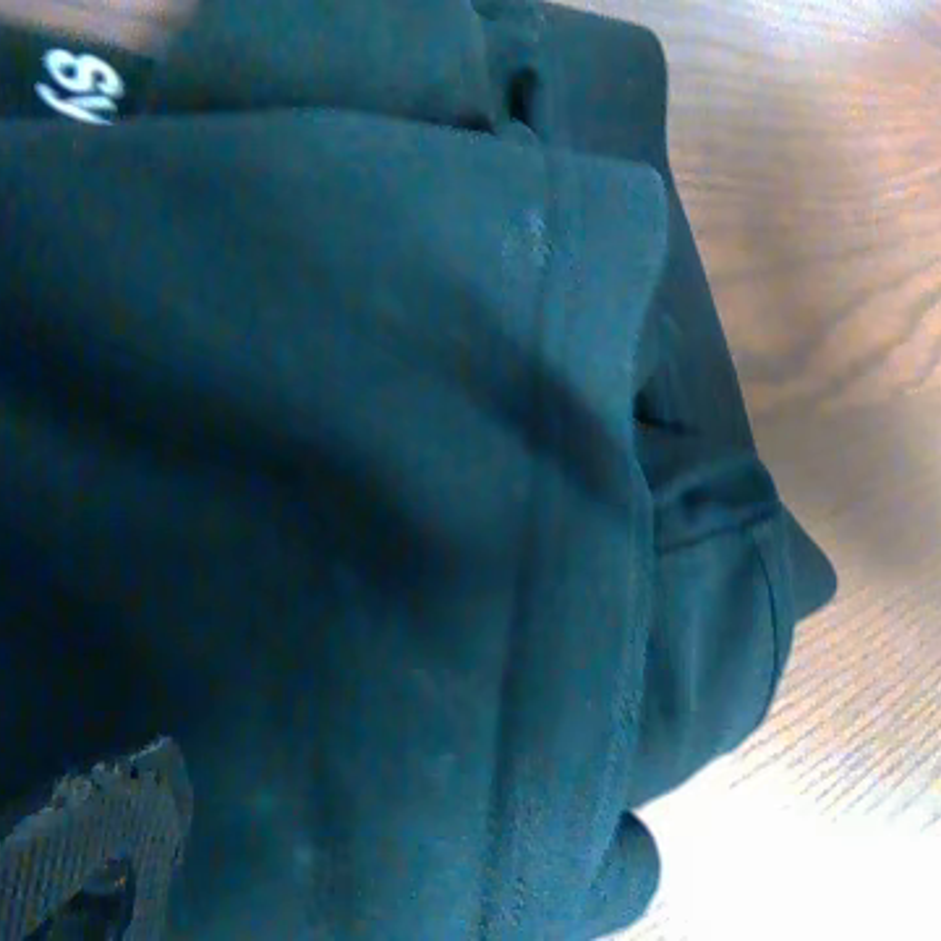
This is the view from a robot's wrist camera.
**Question:** Which way must you shift to be aligned with the fabric at pixel x=257, y=469: left or right?
**Answer:** Left!

**Question:** Determine how far the end effector tips are from the small white logo at pixel x=82, y=100.
**Answer:** 0.132 m from the fingertips.

**Question:** What's the remaining forward stroke to the fabric at pixel x=257, y=469?
**Answer:** That'd be 0.038 m.

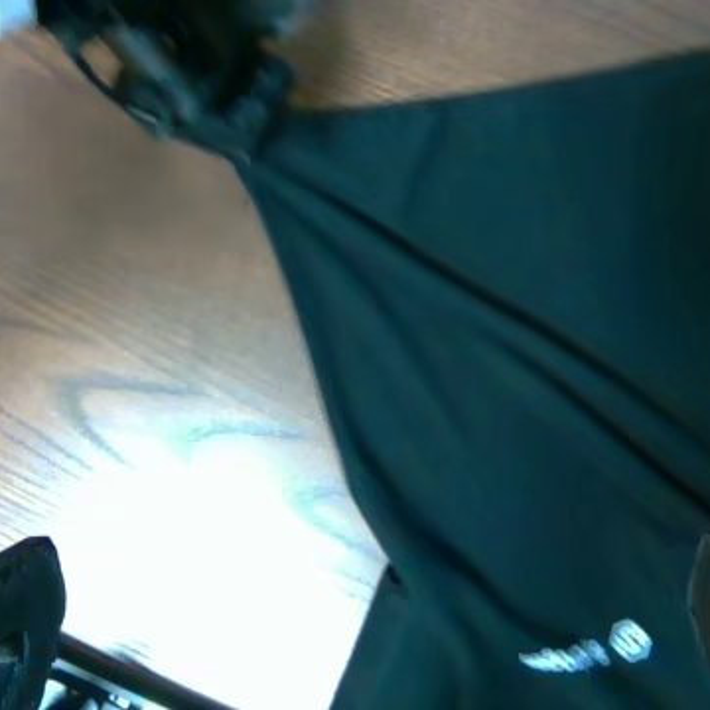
**Question:** Which way must you shift to be aligned with the black fabric at pixel x=610, y=371: left or right?
**Answer:** Right!

**Question:** Determine how far the end effector tips are from the small white logo at pixel x=576, y=659.
**Answer:** 0.416 m from the fingertips.

**Question:** What's the remaining forward stroke to the black fabric at pixel x=610, y=371?
**Answer:** That'd be 0.350 m.

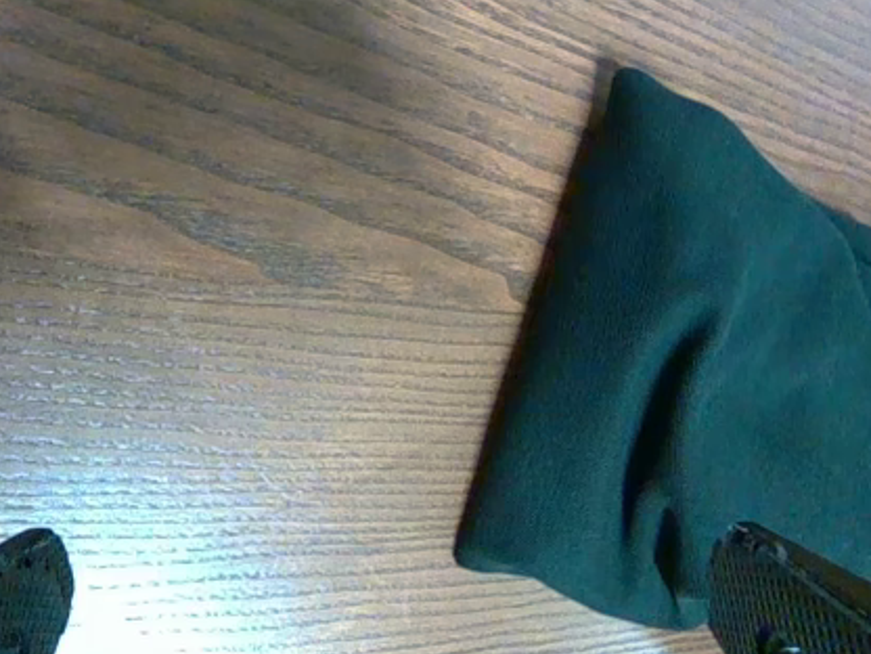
**Question:** Which way must you shift to be aligned with the fabric at pixel x=752, y=382: left or right?
**Answer:** Right!

**Question:** What's the remaining forward stroke to the fabric at pixel x=752, y=382?
**Answer:** That'd be 0.140 m.

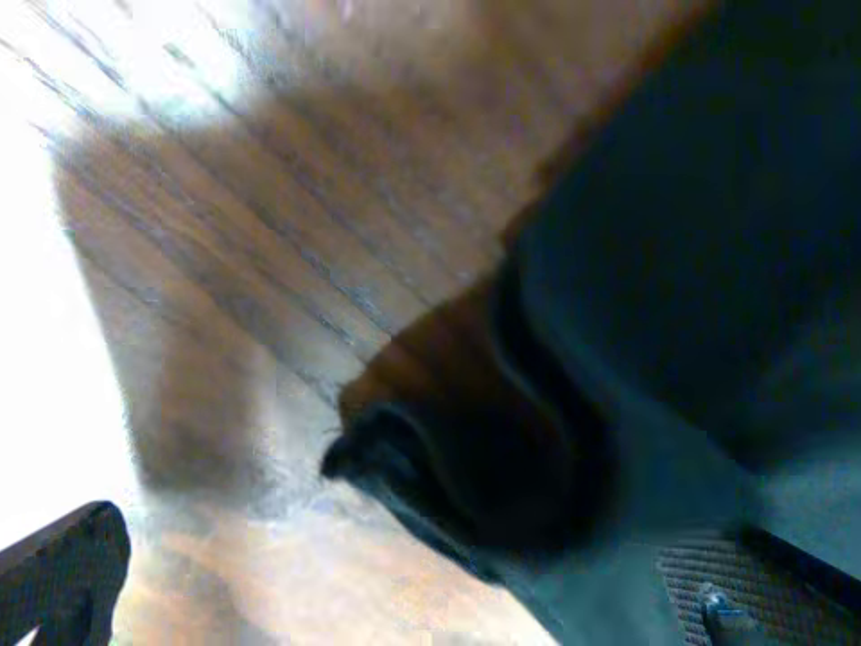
**Question:** Which way must you shift to be aligned with the black fabric at pixel x=732, y=298: left or right?
**Answer:** Right!

**Question:** What's the remaining forward stroke to the black fabric at pixel x=732, y=298?
**Answer:** That'd be 0.015 m.

